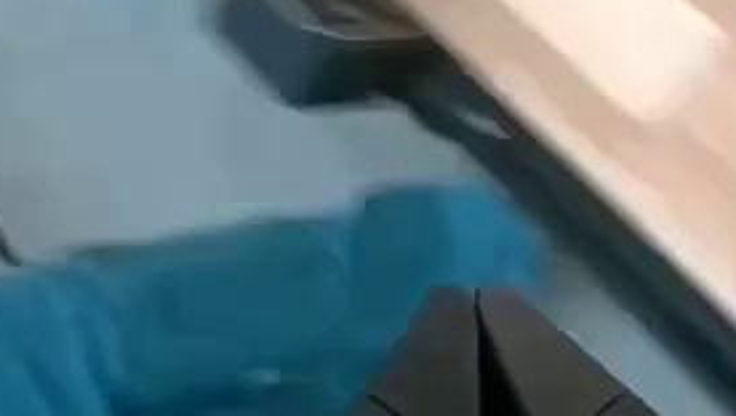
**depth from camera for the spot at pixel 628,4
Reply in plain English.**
Measured from the camera, the spot at pixel 628,4 is 21.3 cm away.

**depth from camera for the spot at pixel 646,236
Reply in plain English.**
Measured from the camera, the spot at pixel 646,236 is 21.8 cm away.

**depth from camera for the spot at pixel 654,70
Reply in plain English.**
Measured from the camera, the spot at pixel 654,70 is 21.2 cm away.

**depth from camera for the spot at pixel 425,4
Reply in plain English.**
Measured from the camera, the spot at pixel 425,4 is 24.7 cm away.

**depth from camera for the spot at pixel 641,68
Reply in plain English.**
Measured from the camera, the spot at pixel 641,68 is 21.3 cm away.

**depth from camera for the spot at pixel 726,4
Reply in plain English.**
Measured from the camera, the spot at pixel 726,4 is 20.0 cm away.

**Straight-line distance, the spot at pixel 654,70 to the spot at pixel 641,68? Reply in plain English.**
distance from the spot at pixel 654,70 to the spot at pixel 641,68 is roughly 0.3 cm

